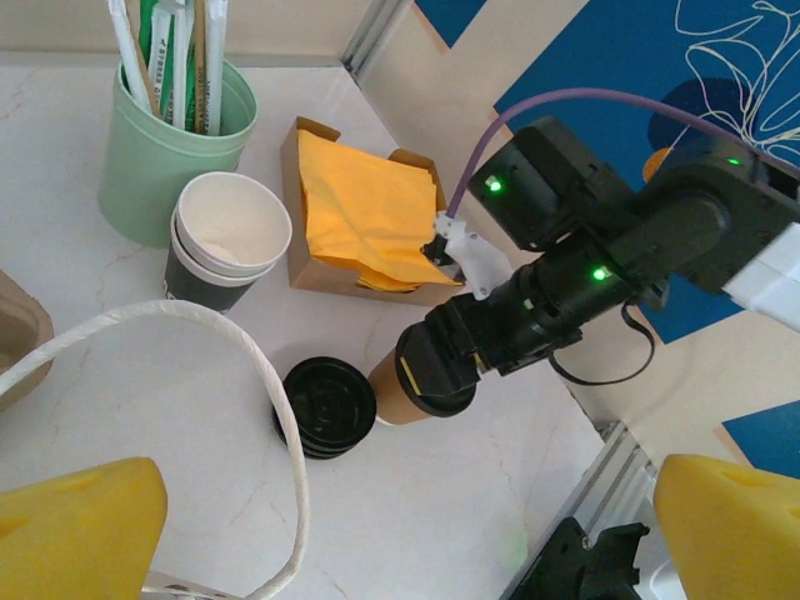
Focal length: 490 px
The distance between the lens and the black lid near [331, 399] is 0.462 m.
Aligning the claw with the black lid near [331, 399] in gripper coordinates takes 0.068 m to the left and 0.213 m down.
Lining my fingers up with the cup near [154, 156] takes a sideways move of 0.194 m to the left.
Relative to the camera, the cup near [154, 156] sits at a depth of 0.376 m.
